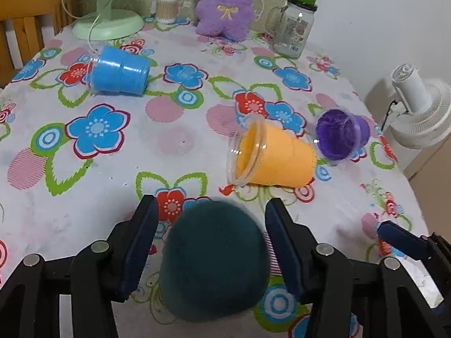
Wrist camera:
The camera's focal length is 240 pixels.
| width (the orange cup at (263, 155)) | 62 millimeters |
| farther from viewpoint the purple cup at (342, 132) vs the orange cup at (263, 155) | The purple cup |
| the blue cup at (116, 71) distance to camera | 296 millimeters |
